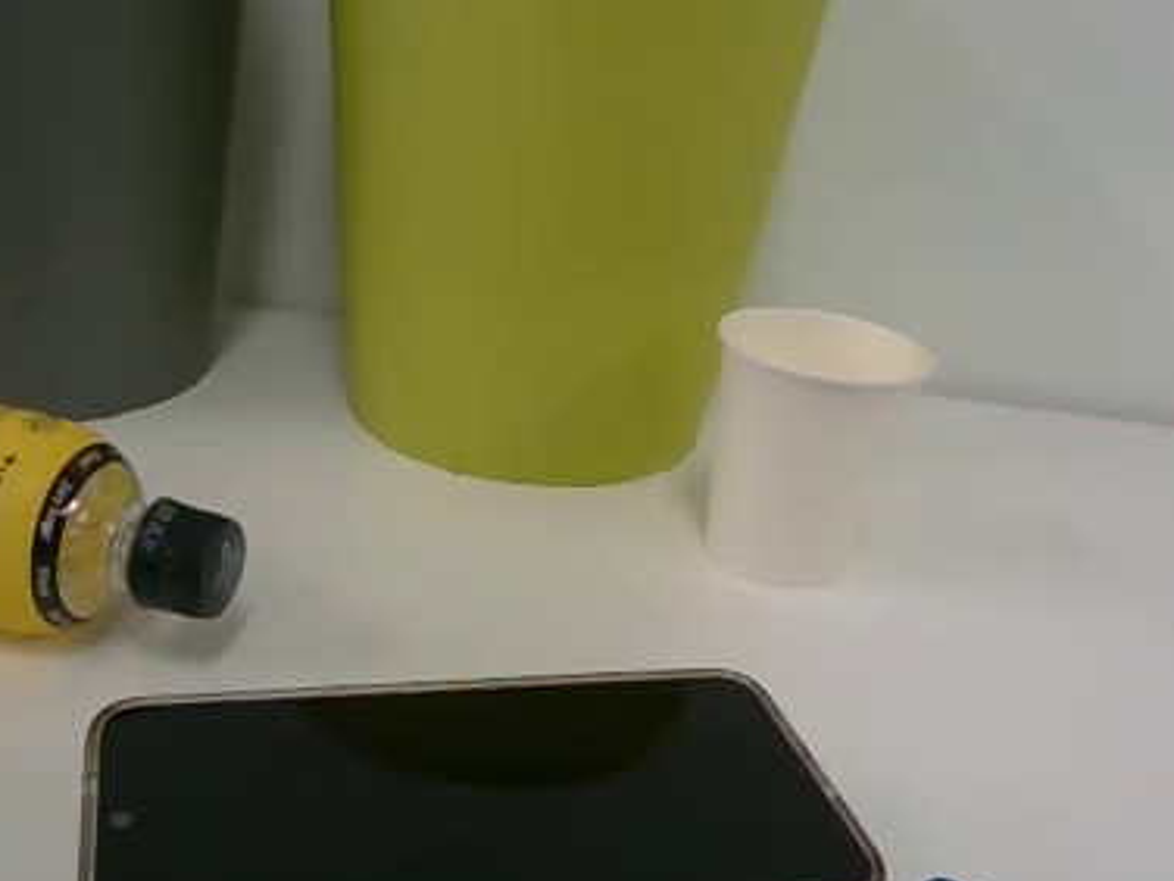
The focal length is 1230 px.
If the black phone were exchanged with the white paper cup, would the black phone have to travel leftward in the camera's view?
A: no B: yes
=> A
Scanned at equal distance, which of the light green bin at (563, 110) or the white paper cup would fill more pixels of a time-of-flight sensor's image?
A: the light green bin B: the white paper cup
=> A
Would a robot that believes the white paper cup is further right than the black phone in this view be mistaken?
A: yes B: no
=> B
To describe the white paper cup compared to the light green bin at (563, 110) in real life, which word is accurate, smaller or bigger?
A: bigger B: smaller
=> B
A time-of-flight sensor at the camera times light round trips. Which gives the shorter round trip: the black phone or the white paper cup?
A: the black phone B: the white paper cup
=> A
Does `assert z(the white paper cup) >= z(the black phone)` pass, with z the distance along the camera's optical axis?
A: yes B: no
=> A
